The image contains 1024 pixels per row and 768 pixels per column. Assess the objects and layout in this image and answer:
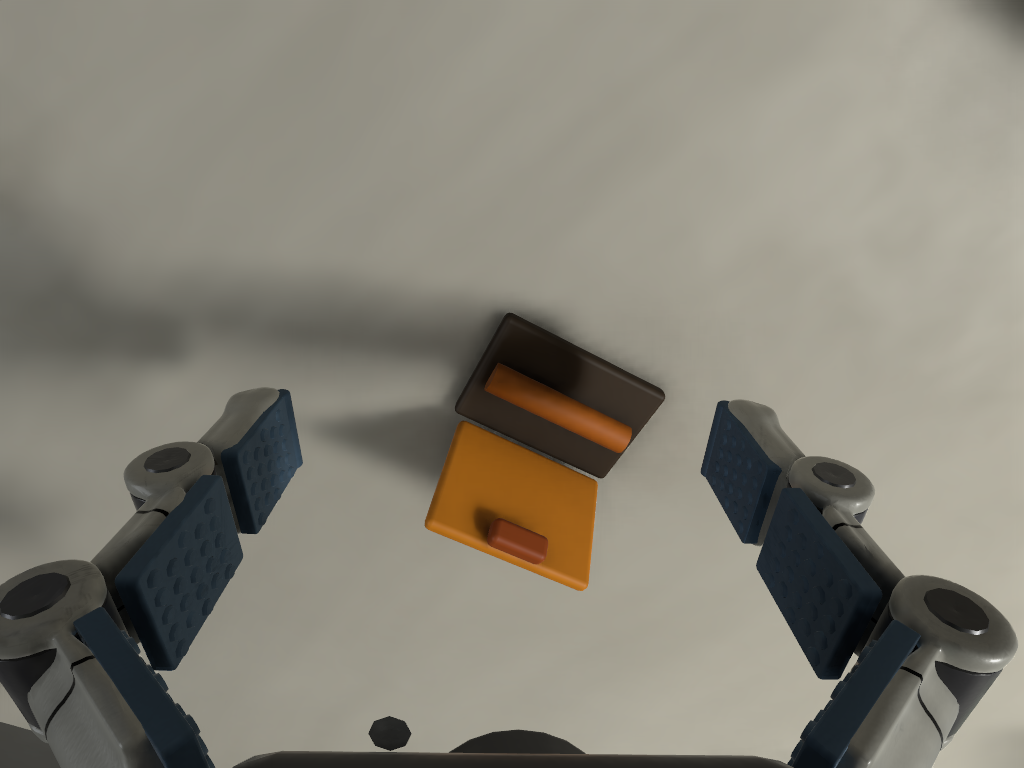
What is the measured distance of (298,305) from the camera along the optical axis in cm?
17.1

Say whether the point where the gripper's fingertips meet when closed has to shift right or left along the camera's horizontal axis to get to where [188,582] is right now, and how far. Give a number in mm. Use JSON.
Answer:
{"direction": "left", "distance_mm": 54}

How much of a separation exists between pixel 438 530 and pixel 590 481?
0.194 ft

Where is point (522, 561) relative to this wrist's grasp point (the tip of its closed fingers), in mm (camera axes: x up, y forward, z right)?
(-40, 18, 5)

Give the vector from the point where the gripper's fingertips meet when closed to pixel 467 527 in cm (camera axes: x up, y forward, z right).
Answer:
(-3.0, 1.6, -1.1)

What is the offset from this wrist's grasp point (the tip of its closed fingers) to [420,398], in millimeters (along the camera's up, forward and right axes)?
(7, 46, -30)

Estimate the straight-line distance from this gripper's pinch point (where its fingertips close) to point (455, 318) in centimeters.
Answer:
4.8

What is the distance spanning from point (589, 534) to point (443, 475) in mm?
51

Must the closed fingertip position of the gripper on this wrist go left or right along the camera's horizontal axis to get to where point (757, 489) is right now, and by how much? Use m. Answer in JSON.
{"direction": "right", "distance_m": 0.054}

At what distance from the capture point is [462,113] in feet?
0.471

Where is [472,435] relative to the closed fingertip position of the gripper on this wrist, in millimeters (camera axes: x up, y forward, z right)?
(-5, 36, -11)

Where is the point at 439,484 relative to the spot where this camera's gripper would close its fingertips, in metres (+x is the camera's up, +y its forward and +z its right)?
(-0.018, 0.021, -0.020)

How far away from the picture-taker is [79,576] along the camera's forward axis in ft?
0.259

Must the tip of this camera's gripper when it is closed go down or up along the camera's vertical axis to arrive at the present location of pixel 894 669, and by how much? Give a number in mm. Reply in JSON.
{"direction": "down", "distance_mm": 26}

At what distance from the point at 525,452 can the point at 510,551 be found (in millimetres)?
37

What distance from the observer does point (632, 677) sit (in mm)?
254

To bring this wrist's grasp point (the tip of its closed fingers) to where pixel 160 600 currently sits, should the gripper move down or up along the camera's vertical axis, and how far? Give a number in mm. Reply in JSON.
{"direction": "down", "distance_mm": 22}

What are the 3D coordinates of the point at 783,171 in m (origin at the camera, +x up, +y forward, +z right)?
(0.059, 0.148, 0.075)

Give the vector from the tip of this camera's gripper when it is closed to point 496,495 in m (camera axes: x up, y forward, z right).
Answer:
(-0.023, 0.027, -0.003)

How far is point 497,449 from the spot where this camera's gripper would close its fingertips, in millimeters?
38
